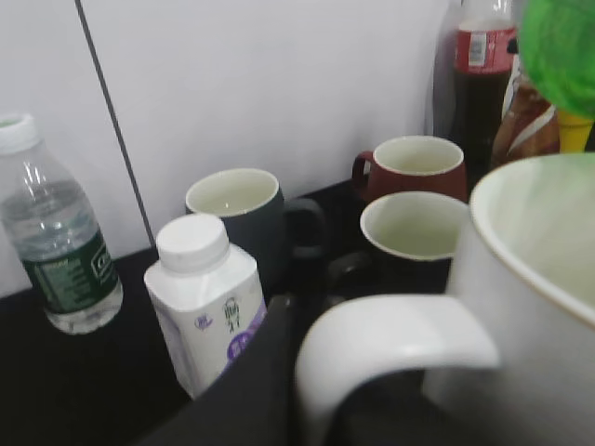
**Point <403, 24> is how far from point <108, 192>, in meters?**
0.345m

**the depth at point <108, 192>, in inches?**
16.6in

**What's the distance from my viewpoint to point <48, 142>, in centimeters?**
38.3cm

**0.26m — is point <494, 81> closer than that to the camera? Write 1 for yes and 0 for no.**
0

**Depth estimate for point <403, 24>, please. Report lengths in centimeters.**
48.9cm

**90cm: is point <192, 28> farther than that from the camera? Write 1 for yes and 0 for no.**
0

